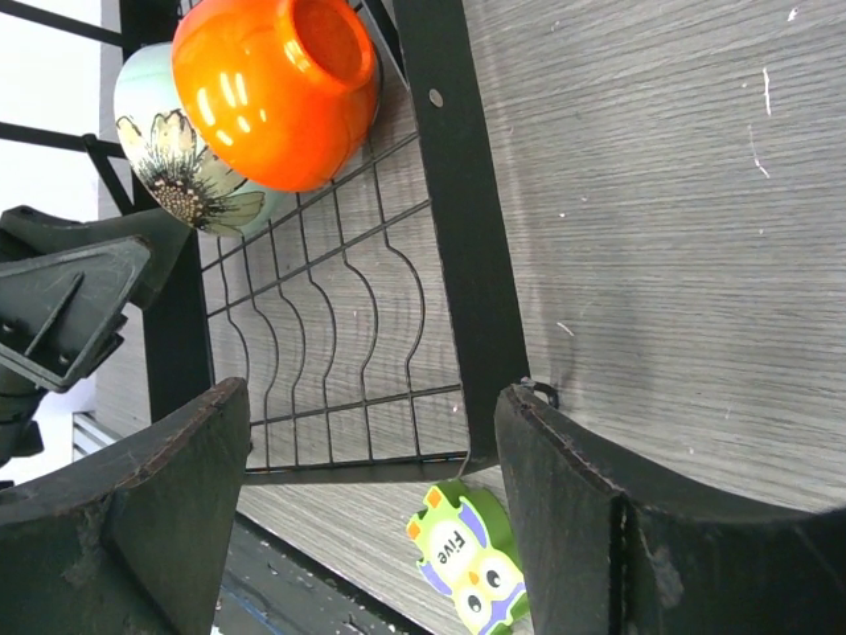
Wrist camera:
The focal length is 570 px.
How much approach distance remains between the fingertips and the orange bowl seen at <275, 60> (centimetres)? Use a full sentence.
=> Counting only the direction the gripper points, the orange bowl seen at <275, 60> is ahead of the jaw tips by 16.9 centimetres.
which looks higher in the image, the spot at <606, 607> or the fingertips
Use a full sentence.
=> The fingertips are higher in the image.
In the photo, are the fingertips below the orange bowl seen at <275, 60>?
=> Yes.
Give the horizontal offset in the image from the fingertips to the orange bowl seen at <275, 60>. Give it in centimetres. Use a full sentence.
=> The left-right offset of the orange bowl seen at <275, 60> with respect to the end effector is 4.4 centimetres to the left.
